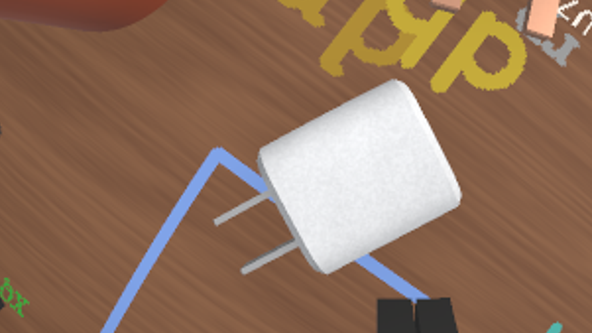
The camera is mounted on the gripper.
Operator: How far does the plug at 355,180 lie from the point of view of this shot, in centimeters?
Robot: 10.8 centimeters.
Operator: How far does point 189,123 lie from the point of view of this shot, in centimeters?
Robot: 13.0 centimeters.
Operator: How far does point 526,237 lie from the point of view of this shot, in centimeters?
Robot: 12.2 centimeters.
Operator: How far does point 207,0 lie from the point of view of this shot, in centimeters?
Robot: 12.8 centimeters.
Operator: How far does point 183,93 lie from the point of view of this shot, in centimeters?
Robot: 13.0 centimeters.
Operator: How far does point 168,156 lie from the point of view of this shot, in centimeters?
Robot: 13.1 centimeters.
